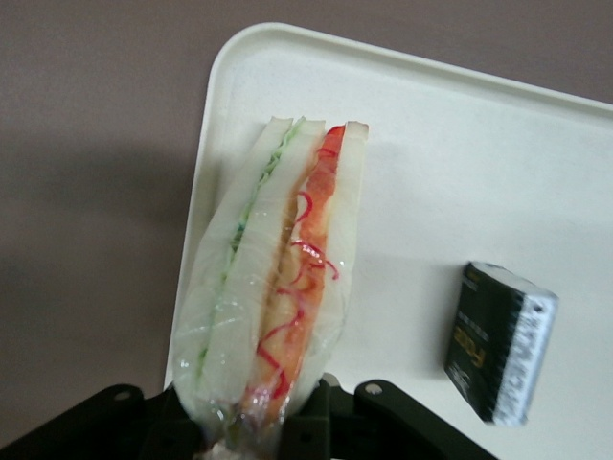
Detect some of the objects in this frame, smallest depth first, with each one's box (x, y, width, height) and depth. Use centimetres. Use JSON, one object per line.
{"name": "small black box", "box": [445, 263, 113, 163], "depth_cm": 18.2}
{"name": "white tray", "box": [177, 24, 436, 436], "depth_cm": 21.6}

